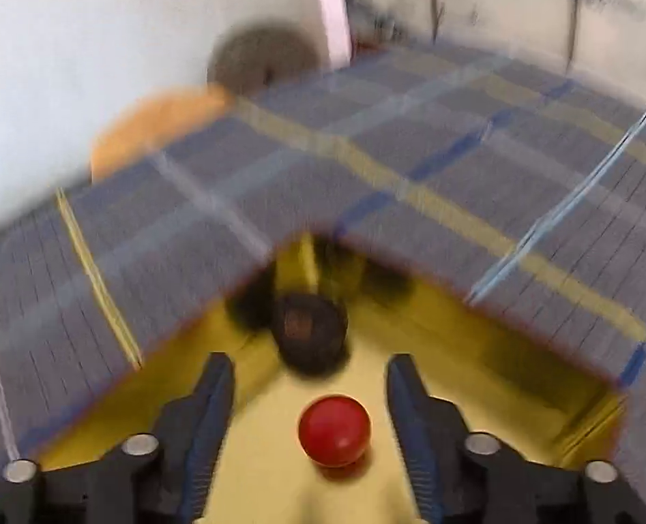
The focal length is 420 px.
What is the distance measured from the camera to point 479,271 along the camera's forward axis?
245 millimetres

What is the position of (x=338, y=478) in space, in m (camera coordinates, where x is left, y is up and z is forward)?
(-0.008, -0.099, 0.173)

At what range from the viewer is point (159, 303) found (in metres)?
0.26

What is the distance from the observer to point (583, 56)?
0.81 m

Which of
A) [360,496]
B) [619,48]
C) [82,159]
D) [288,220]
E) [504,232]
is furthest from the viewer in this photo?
[82,159]

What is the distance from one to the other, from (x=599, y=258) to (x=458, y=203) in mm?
110

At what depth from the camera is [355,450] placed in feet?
0.52

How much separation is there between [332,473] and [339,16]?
1.79m

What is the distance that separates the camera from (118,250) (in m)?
0.31

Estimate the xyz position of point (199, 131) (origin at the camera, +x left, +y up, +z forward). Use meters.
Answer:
(0.133, 0.142, 0.426)

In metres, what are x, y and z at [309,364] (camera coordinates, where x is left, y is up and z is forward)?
(0.007, -0.052, 0.206)

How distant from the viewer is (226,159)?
374 mm

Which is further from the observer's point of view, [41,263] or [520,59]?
[520,59]

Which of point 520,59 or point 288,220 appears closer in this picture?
point 288,220

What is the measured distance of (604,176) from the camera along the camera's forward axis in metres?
0.29

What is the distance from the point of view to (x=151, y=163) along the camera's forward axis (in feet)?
1.29

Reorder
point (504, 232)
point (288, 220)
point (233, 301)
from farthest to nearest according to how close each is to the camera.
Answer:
point (288, 220) > point (504, 232) > point (233, 301)

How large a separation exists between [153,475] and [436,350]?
169 mm

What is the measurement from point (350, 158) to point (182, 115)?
2.147 ft

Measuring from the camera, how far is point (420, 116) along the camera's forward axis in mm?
384

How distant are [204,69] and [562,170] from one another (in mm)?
1515

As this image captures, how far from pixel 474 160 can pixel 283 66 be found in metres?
1.42

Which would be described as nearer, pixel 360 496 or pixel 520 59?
pixel 360 496
